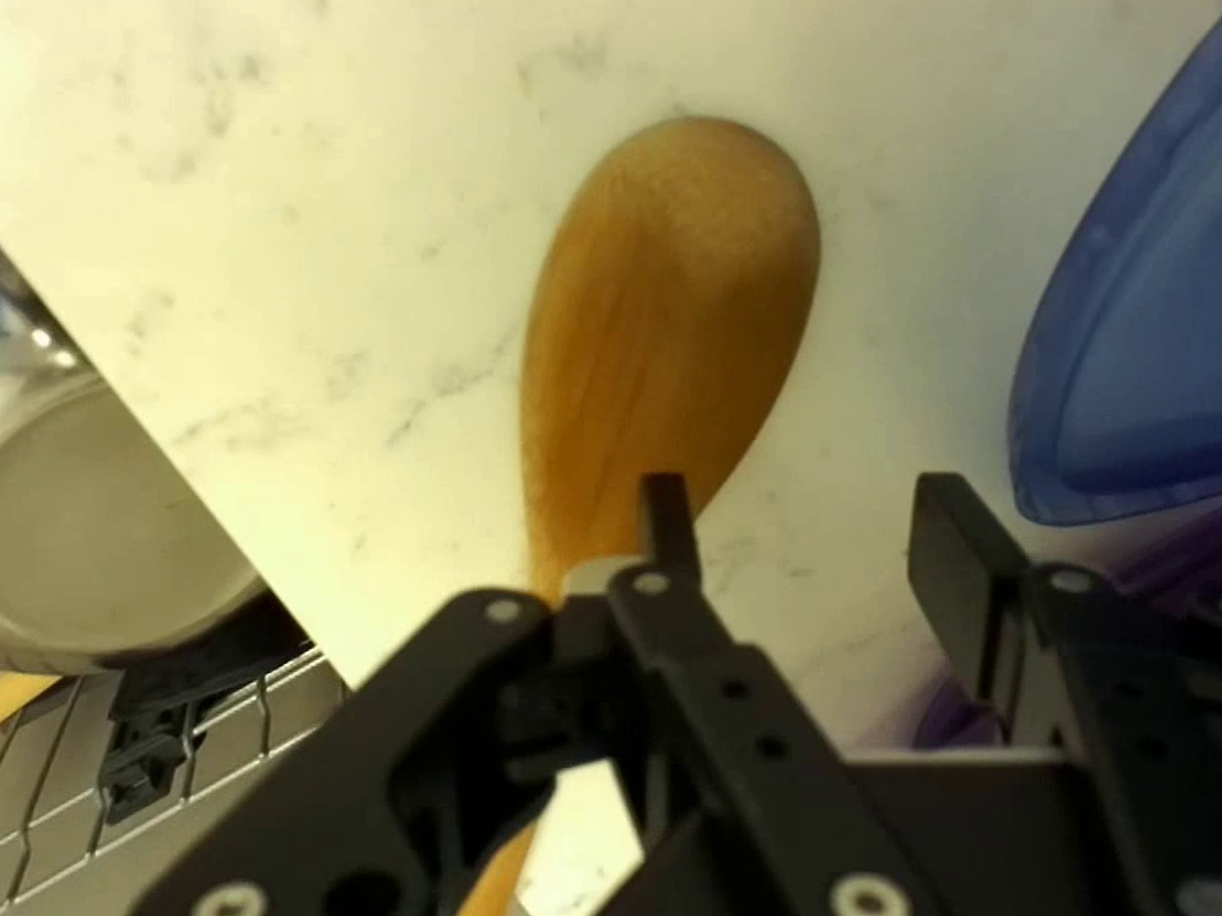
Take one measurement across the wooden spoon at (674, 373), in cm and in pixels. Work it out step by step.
Real span ≈ 5.8 cm
Endpoints: (529, 327), (772, 404)
Apparent span = √((772 − 529)² + (404 − 327)²) = 255 px
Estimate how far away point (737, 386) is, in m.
0.216
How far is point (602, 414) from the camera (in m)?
0.208
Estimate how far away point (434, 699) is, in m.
0.103
